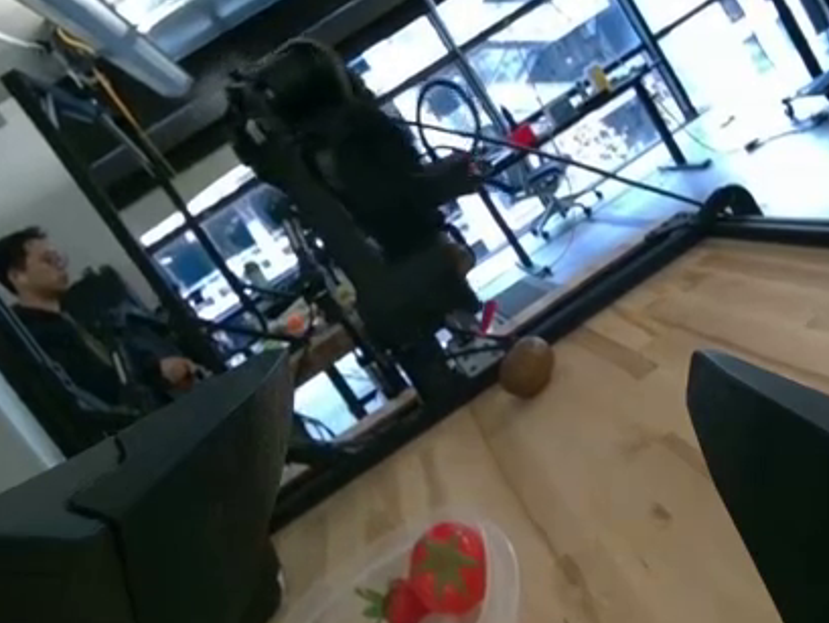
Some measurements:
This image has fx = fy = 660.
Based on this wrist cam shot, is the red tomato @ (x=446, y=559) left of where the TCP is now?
Yes.
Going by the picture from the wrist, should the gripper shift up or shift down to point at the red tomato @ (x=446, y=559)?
Down.
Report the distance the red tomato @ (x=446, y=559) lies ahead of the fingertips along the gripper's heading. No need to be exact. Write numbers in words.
Twenty-two centimetres.
